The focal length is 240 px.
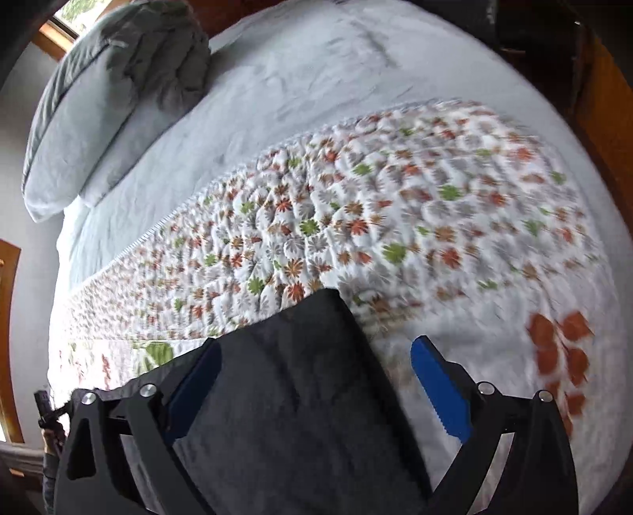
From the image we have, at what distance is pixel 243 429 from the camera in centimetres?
14.0

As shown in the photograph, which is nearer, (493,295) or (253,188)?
(493,295)

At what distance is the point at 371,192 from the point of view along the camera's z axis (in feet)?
0.527

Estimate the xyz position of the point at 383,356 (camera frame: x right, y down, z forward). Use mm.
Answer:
(38, 49, 128)

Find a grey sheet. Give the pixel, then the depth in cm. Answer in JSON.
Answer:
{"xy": [297, 79], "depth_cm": 24.9}

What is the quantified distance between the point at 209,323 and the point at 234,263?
5.6 centimetres

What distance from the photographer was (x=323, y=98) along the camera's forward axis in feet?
0.706

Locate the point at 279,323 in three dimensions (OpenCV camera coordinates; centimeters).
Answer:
(-2.5, 3.6, 15.8)

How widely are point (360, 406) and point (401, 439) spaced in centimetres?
3.2

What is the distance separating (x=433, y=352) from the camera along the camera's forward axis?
3.49 inches

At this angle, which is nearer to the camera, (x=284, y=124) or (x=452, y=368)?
(x=452, y=368)

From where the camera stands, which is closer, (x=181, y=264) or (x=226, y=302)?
(x=226, y=302)

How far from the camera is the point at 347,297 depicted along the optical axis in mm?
147

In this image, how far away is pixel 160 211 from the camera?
0.963 ft

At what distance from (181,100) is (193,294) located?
471mm

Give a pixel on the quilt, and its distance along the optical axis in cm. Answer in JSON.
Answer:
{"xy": [356, 222], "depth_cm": 15.8}

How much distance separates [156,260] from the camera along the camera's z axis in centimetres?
25.8

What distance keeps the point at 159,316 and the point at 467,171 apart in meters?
0.318

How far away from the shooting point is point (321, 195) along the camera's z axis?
0.176 meters

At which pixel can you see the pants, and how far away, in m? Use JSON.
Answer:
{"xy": [285, 396], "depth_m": 0.138}
